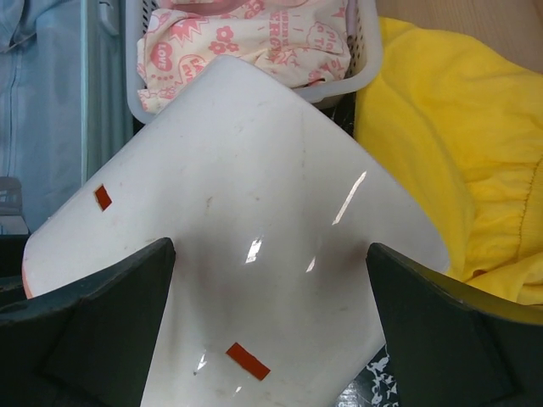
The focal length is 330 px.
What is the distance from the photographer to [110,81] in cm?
39.4

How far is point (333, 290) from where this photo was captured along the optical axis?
14.8 cm

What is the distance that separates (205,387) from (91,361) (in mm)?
80

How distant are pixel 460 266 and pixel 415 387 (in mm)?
243

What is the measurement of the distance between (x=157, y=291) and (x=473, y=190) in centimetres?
31.8

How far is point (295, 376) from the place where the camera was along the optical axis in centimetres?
14.5

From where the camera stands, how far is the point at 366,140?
32.2 centimetres

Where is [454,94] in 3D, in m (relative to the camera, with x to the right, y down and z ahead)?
(0.181, -0.114, 0.332)

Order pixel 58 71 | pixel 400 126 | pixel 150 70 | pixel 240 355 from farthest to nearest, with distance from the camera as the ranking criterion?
1. pixel 58 71
2. pixel 150 70
3. pixel 400 126
4. pixel 240 355

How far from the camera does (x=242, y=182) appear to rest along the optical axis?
150 mm

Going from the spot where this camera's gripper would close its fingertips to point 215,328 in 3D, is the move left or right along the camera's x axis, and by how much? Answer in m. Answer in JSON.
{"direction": "left", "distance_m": 0.025}

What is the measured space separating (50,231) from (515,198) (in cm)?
38.5

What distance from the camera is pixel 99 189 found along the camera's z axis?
17.3 cm

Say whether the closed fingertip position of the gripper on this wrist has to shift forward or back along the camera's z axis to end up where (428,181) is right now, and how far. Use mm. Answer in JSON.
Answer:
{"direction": "forward", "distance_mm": 153}

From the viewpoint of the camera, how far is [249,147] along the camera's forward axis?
0.151 m

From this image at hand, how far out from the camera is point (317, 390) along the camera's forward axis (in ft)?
0.476

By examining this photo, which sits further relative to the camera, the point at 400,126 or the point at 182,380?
the point at 400,126

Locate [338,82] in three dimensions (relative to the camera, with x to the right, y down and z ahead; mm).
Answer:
(60, -118, 314)

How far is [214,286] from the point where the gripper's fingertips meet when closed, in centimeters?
3.0

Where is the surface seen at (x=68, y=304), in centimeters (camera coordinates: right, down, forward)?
(-4.9, 2.3, 7.7)

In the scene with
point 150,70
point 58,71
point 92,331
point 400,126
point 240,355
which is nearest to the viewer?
point 92,331

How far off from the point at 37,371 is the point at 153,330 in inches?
2.28

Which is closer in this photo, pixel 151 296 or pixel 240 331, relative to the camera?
pixel 151 296

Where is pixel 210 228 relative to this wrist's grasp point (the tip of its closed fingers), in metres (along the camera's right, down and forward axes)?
(-0.027, -0.010, 0.002)

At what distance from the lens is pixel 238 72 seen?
0.159 metres

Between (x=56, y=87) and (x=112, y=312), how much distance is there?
0.519 m
